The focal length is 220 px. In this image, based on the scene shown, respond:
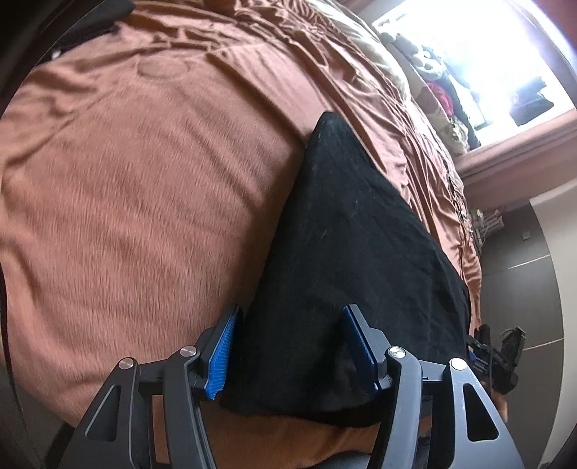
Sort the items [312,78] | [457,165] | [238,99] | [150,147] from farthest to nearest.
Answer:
[457,165] → [312,78] → [238,99] → [150,147]

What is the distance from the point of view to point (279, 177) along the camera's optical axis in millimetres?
172

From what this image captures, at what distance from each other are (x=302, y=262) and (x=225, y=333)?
60mm

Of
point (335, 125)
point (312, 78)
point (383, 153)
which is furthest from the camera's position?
point (383, 153)

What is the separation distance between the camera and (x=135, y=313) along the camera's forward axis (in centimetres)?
8.4

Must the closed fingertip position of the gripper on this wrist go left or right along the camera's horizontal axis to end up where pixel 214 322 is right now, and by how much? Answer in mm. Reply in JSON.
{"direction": "left", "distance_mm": 41}

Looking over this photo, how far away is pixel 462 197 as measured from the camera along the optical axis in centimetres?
86.7

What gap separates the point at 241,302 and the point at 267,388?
5.1 cm

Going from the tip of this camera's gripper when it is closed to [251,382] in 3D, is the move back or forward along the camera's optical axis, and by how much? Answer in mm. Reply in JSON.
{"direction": "back", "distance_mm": 40}

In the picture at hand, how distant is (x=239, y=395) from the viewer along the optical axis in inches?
3.48

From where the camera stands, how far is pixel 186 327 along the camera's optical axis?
9.9 centimetres

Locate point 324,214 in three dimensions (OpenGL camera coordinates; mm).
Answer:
(24, 24, -155)

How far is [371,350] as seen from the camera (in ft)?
0.254

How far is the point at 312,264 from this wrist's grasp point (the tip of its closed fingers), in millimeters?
29

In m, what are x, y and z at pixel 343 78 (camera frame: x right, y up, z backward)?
(0.114, 0.369, -0.367)

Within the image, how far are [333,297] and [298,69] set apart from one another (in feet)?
1.161

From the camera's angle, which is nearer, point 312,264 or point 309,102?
point 312,264

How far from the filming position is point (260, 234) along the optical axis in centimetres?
14.7

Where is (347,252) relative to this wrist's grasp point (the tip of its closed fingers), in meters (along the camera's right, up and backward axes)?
(0.042, 0.033, -0.029)

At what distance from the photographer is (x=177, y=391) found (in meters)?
0.053

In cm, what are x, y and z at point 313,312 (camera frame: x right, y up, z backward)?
(1.3, -3.5, -12.2)

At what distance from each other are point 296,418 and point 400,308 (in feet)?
0.458

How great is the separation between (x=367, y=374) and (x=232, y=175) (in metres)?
0.141

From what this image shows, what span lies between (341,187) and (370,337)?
0.437ft

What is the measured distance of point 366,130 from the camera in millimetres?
316

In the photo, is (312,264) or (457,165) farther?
(457,165)
